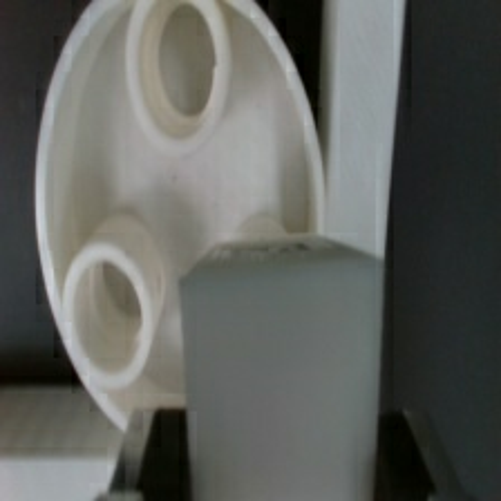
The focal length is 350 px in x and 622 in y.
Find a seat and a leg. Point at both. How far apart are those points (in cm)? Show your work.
Seat: at (251, 175), depth ≈ 14.2 cm
Leg: at (278, 358), depth ≈ 7.1 cm
Offset across the image ≈ 2.9 cm
Depth offset = 14.2 - 7.1 = 7.1 cm
Total distance = √(offset across the image² + depth offset²) = √(2.9² + 7.1²) = 7.7 cm
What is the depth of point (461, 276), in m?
0.156
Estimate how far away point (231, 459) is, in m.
0.073
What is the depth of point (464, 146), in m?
0.145
